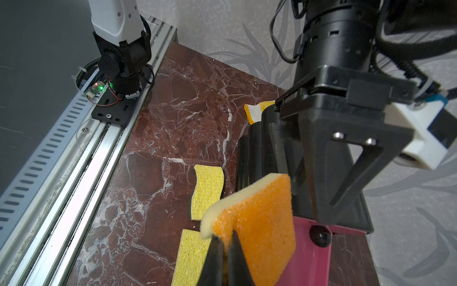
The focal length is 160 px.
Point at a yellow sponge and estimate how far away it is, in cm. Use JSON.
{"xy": [210, 175], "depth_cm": 37.2}
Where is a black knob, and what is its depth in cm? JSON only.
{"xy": [319, 233], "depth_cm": 24.7}
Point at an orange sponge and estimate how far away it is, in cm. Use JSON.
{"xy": [254, 211], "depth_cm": 9.5}
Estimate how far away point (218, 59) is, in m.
0.655
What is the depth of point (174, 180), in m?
0.361
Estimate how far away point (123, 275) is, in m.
0.268
